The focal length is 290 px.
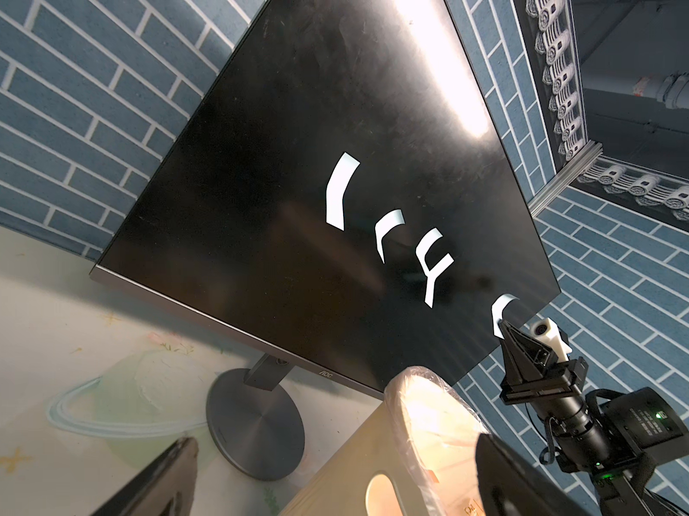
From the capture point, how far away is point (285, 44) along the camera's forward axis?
0.222 meters

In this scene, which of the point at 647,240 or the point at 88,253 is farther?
the point at 647,240

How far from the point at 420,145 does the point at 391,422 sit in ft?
0.800

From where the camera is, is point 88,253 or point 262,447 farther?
point 88,253

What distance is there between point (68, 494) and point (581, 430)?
0.574 meters

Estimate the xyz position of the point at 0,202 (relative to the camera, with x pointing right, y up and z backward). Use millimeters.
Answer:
(-531, 81, -435)

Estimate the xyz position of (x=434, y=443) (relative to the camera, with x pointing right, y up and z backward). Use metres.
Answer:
(0.111, -0.215, -0.347)

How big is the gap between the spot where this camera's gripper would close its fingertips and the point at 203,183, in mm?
226

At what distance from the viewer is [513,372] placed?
1.226 feet

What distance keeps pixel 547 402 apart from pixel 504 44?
1.993 feet

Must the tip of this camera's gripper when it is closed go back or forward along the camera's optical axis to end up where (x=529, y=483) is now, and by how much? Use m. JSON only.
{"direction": "back", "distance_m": 0.028}

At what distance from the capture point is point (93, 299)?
0.444 metres

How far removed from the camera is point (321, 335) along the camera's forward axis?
0.384 m

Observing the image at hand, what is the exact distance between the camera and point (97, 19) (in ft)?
1.257

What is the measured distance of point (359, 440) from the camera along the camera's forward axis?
0.257 meters

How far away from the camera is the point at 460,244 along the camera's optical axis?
0.390 meters

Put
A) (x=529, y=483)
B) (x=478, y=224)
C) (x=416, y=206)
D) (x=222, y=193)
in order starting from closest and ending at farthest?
(x=529, y=483)
(x=222, y=193)
(x=416, y=206)
(x=478, y=224)

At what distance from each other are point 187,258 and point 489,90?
2.205 feet

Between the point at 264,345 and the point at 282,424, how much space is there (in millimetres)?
233

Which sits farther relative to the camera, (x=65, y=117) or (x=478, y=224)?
(x=65, y=117)

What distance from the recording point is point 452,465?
356mm

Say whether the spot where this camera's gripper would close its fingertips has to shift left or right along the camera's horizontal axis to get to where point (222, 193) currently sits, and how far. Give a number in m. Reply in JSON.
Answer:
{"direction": "left", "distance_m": 0.106}

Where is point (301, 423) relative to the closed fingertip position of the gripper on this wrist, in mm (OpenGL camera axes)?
(-82, -245, -450)

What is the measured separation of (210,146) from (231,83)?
0.156ft

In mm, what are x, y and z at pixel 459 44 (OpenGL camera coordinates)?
(100, 175, -267)

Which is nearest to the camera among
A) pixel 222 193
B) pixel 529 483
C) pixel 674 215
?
pixel 529 483

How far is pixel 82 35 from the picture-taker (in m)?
0.386
